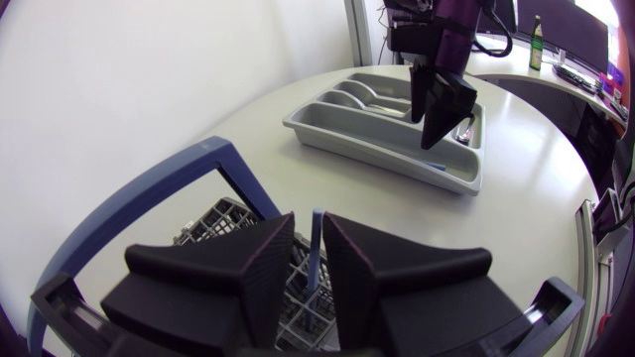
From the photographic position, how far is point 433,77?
209mm

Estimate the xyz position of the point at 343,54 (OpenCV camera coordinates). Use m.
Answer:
(0.187, -0.569, 1.081)

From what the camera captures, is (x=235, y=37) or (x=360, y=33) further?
(x=360, y=33)

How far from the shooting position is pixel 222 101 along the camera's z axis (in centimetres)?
63.6

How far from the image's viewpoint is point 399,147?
37.7 centimetres

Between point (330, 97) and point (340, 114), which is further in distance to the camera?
point (330, 97)

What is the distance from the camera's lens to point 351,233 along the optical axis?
72 mm

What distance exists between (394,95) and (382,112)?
0.12 meters

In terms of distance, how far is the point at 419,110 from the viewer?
296 mm

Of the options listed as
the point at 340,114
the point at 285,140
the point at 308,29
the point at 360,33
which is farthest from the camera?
the point at 308,29

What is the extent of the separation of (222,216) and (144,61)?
0.50 m

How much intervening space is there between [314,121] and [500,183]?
0.38 m

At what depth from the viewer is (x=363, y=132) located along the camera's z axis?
0.41 metres

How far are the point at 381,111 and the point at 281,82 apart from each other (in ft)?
1.59

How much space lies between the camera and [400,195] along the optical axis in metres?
0.30

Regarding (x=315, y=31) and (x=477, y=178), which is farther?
(x=315, y=31)

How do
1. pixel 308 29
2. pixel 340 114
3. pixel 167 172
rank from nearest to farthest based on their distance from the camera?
pixel 167 172 < pixel 340 114 < pixel 308 29

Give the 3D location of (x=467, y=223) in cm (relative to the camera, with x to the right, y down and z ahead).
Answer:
(21.2, 8.2, 23.7)

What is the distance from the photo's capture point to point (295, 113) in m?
0.43

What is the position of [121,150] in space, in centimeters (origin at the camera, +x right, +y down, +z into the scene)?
(-46.7, -2.9, 42.0)

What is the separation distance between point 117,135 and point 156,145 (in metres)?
0.12

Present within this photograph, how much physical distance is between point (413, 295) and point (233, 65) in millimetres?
721

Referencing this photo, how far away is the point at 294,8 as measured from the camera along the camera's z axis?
0.74m
